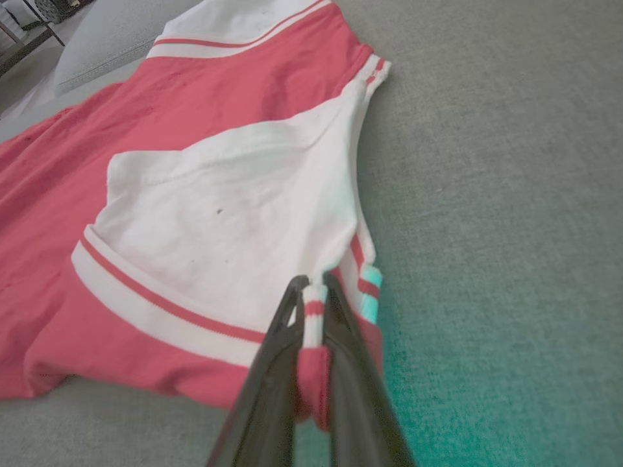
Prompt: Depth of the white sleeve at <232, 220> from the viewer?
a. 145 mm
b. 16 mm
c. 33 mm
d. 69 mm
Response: a

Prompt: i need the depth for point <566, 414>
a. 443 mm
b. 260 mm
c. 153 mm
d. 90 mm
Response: d

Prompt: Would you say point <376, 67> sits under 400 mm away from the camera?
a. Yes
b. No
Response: a

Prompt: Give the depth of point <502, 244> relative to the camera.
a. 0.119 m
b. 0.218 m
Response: a

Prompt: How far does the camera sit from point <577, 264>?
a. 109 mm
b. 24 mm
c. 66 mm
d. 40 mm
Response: a

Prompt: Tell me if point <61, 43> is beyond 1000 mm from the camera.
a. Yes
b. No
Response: a

